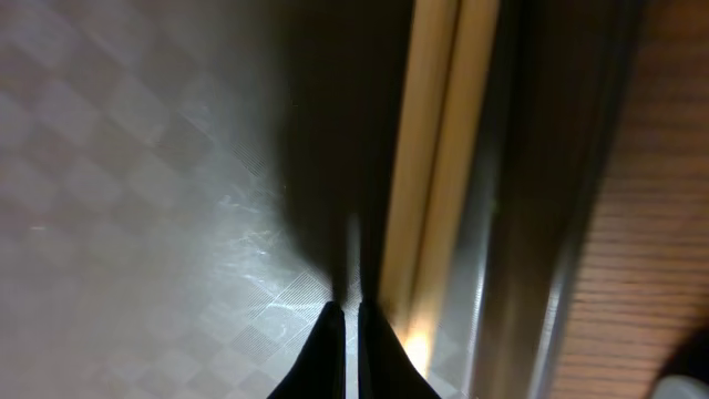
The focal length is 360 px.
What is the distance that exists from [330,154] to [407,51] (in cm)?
2.8

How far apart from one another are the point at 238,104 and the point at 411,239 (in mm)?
53

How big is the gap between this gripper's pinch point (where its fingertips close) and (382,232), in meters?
0.027

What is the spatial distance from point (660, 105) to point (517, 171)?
0.032 m

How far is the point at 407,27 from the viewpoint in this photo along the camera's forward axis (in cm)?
7.5

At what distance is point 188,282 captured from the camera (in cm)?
10.3

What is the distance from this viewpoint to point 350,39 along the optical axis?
3.00 inches

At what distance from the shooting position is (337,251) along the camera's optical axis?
3.78 inches

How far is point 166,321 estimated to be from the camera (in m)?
0.109

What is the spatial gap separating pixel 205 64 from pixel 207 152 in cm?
2.0

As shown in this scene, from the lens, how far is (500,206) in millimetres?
89

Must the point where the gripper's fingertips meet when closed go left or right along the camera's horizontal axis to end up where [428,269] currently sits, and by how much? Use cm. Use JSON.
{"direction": "right", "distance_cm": 2.0}

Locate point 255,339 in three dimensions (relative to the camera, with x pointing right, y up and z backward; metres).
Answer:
(-0.029, -0.043, -0.110)

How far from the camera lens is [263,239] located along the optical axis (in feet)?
0.315

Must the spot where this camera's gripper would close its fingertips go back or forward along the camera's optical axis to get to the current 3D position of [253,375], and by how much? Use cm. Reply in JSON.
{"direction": "forward", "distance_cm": 2.1}

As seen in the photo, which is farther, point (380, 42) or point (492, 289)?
point (492, 289)

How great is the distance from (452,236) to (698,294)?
0.225ft

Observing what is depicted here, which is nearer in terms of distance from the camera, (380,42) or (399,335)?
(380,42)

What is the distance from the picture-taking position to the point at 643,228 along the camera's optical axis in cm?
8.9

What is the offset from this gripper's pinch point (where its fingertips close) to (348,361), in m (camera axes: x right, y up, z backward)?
(-0.001, -0.015, -0.014)

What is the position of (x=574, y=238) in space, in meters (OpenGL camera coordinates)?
(0.056, -0.010, -0.089)

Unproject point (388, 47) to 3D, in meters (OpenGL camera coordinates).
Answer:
(0.008, 0.032, -0.076)

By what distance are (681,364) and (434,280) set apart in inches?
3.12

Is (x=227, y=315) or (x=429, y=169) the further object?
(x=227, y=315)

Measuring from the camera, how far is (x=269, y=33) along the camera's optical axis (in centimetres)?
7.7
